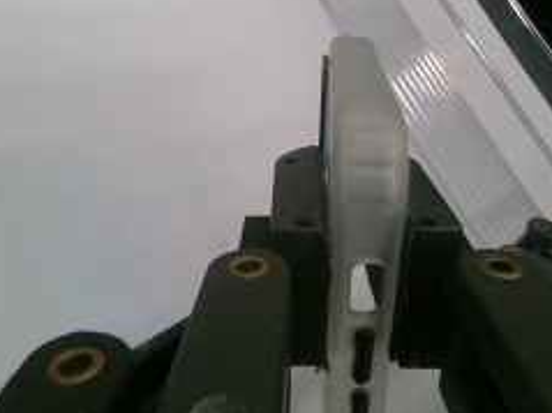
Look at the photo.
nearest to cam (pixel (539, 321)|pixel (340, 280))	pixel (539, 321)
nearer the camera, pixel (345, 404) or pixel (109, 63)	pixel (345, 404)
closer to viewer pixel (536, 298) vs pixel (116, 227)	pixel (536, 298)
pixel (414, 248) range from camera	8.2 cm
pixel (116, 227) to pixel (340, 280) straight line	14.2 cm
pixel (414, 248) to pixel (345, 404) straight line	3.4 cm
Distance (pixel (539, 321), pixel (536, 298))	0.5 cm
